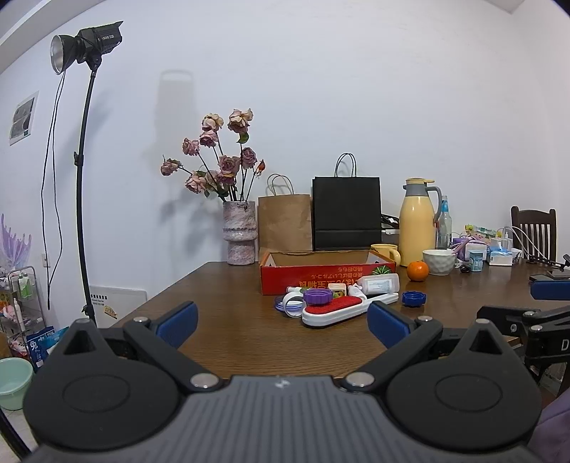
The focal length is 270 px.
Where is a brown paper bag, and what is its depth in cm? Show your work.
Position in the image: (284, 216)
Edges: (258, 215), (311, 214)
Apparent size = √((311 − 258)² + (215 − 214)²) = 53 px
Actual size ≈ 21.1 cm
Distance = focal length × actual size / apparent size = 270 × 21.1 / 53 = 107.5 cm
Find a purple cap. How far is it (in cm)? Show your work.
Position in the image: (313, 296)
Edges: (303, 296), (332, 296)
Apparent size = 332 − 303 = 29 px
Actual size ≈ 5.3 cm
Distance = focal length × actual size / apparent size = 270 × 5.3 / 29 = 49.3 cm
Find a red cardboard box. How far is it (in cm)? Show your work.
Position in the image: (317, 269)
Edges: (260, 273), (395, 270)
Apparent size = √((395 − 260)² + (273 − 270)²) = 135 px
Actual size ≈ 32.7 cm
Distance = focal length × actual size / apparent size = 270 × 32.7 / 135 = 65.4 cm
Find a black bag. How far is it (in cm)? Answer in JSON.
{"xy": [347, 214], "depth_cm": 96.6}
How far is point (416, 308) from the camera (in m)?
0.48
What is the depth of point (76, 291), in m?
1.16
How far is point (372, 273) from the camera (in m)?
0.61
